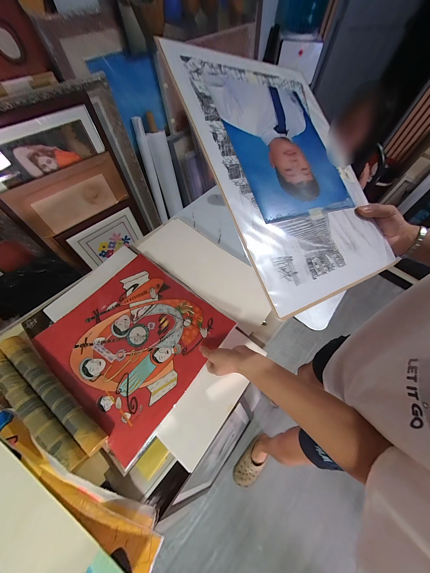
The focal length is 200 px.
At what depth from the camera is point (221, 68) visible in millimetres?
314

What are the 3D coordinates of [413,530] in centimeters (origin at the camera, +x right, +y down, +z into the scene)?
(17.1, 21.0, 16.9)

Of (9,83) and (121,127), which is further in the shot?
(121,127)

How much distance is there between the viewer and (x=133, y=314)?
1.927ft

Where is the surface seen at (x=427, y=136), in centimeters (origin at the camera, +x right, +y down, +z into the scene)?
(167.0, -117.8, 154.1)

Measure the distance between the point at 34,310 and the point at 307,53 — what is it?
8.499ft

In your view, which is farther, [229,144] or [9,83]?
[9,83]

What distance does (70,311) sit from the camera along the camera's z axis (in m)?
0.590

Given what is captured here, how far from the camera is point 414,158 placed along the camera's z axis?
1.653m

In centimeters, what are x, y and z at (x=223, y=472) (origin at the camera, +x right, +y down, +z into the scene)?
(4.5, 92.8, 97.6)

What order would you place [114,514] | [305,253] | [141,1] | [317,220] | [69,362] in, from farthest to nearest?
[141,1]
[69,362]
[114,514]
[317,220]
[305,253]

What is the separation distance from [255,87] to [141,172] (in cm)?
107.4

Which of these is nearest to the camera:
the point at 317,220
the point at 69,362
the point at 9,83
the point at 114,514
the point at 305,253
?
the point at 305,253

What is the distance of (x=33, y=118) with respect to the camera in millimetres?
795

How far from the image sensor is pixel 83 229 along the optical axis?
1.086m

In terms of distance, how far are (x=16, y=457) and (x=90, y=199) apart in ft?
3.520

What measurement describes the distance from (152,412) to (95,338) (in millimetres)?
261

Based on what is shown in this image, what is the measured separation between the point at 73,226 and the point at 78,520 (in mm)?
1139

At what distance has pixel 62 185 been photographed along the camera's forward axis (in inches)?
36.95

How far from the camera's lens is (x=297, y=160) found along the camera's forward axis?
0.315m

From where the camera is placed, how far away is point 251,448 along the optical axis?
1023 millimetres

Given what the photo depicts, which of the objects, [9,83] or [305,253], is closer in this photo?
[305,253]

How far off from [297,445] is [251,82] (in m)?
0.923
